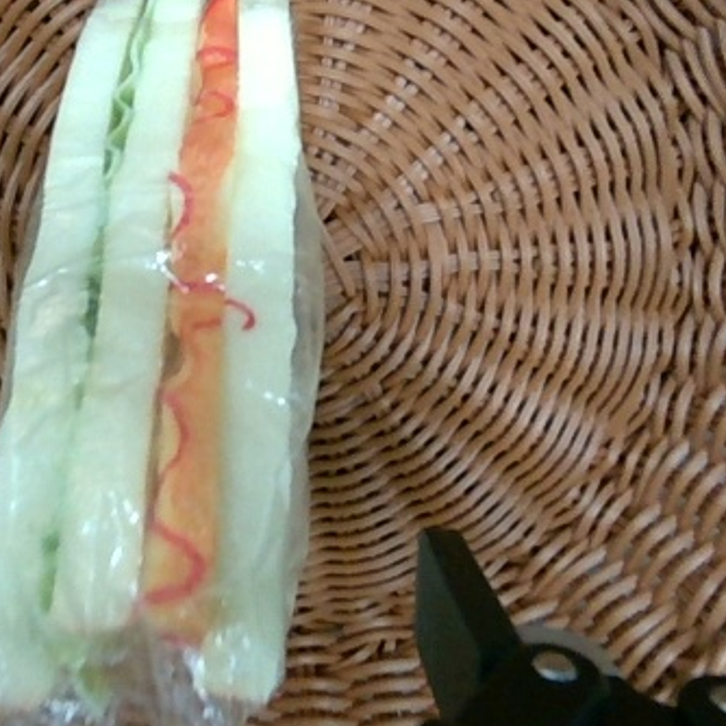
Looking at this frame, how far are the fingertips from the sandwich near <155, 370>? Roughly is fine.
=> 4 cm
